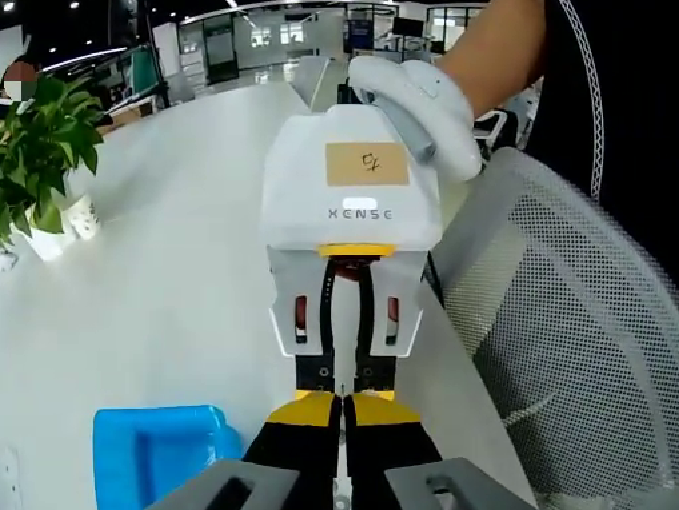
* **estimated 3D distance, the spot at pixel (244,32) to the spot at pixel (506,163):** 232.7 inches
* **camera range to the spot at pixel (212,203):** 16.3 inches
* **the spot at pixel (244,32)/the spot at pixel (506,163) farther from lens:** the spot at pixel (244,32)
* **the spot at pixel (511,479) rearward offset from the spot at pixel (258,479):** 3.6 inches
